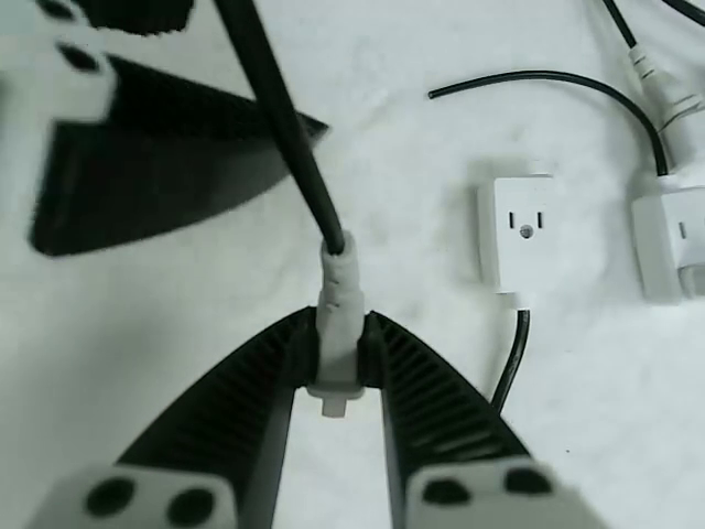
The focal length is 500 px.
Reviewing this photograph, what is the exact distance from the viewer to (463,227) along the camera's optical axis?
226 mm

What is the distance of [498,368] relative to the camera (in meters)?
0.219

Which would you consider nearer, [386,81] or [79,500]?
[79,500]

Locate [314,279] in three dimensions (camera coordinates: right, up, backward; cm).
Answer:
(-1.4, -1.0, -21.9)

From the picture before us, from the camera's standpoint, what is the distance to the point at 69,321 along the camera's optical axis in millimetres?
211

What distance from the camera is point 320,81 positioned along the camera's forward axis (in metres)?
0.232

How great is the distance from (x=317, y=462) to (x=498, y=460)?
14.4 centimetres

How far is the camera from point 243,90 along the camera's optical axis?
231mm

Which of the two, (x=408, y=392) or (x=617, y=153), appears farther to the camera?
(x=617, y=153)

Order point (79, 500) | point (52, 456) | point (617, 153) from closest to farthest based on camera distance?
point (79, 500) → point (52, 456) → point (617, 153)

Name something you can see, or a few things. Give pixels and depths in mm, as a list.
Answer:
- white plug (333,289): 120 mm

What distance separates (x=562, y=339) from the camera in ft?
0.727

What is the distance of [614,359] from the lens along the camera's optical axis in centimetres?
22.2

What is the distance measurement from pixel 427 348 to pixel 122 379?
14.8 cm

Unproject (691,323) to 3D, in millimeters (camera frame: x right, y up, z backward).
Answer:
(155, -30, -226)

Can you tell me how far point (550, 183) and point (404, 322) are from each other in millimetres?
84

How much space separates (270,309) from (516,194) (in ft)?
0.374

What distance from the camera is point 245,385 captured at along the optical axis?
102 mm
